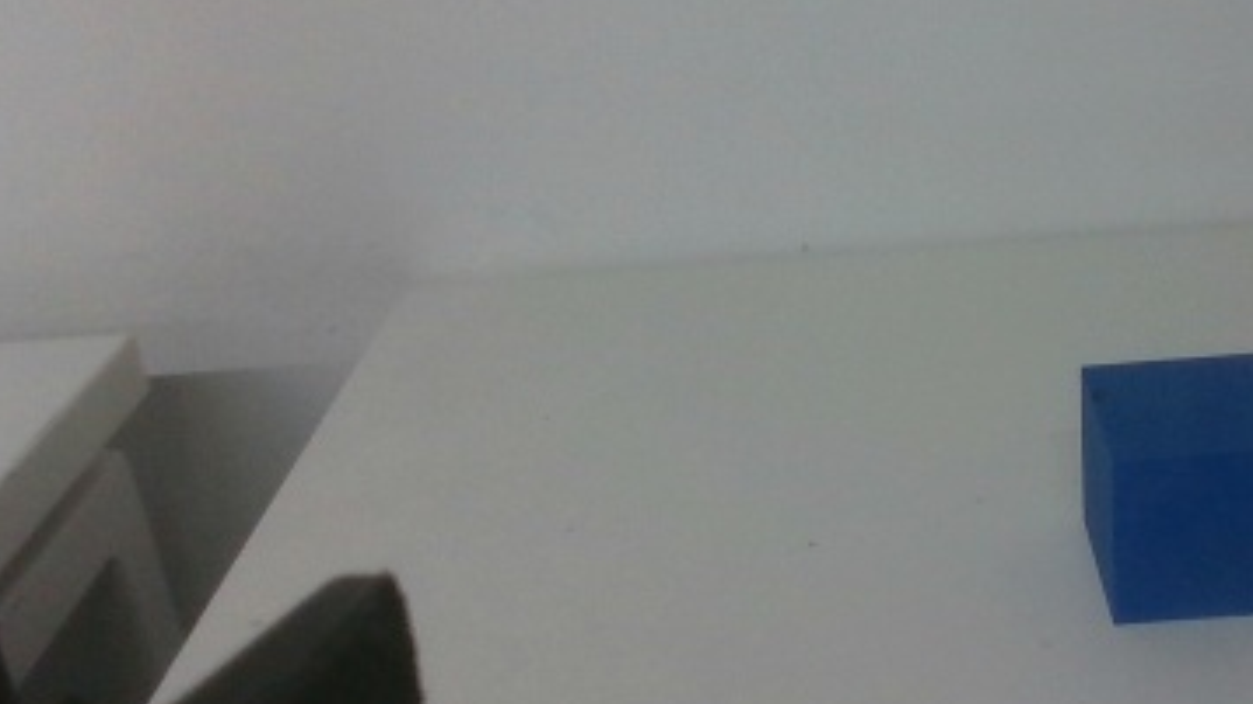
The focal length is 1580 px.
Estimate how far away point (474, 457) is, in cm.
53.5
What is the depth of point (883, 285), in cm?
63.5
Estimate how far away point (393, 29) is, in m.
0.626
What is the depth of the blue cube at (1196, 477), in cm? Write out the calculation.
Physical span ≈ 7.0 cm
Endpoints: (1189, 358), (1206, 613)
Span in the image = sqrt((1206 - 1189)^2 + (613 - 358)^2) = 256 px
Distance = focal length * physical span / span in the image = 1580 * 7.0 / 256 = 43.2 cm
